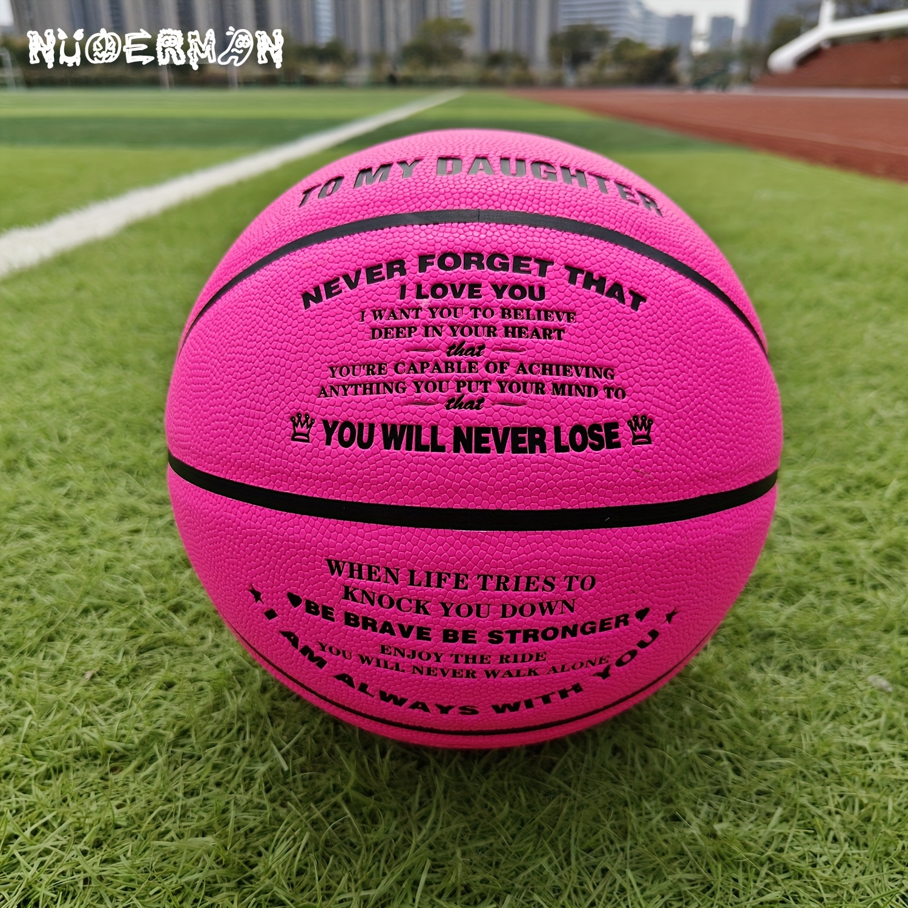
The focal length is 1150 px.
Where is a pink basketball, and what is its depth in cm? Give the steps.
Position in the image: (475, 439)
Edge pixels: (470, 743), (475, 130)
Span in pixels = sqrt((475 - 470)**2 + (743 - 130)**2) = 613 px
Actual span ~ 23.8 cm
Distance = focal length * actual span / span in pixels = 1150 * 23.8 / 613 = 44.6 cm
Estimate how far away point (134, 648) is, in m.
0.49
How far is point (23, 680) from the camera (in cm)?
48.2
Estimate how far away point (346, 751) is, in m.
0.47
